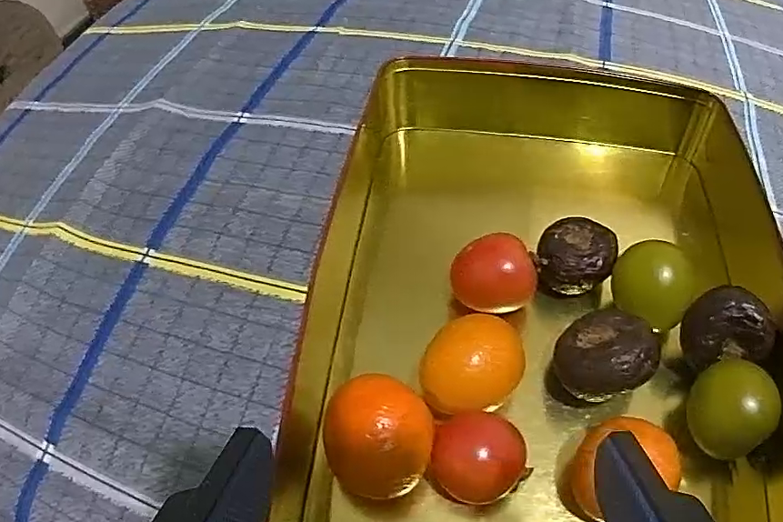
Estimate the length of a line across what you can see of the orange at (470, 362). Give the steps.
Actual size ≈ 3.6 cm
Opposite edges: (420, 369), (524, 355)
Size in pixels = √((524 - 420)² + (369 - 355)²) = 105 px
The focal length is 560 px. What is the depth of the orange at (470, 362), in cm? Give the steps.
Depth = focal length · actual size / size in pixels = 560 · 3.6 / 105 = 19.2 cm
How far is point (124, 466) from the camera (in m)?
0.19
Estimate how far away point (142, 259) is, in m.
0.25
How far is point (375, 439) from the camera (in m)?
0.17
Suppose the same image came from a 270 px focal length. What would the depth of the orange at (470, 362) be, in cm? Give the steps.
Depth = focal length · actual size / size in pixels = 270 · 3.6 / 105 = 9.3 cm
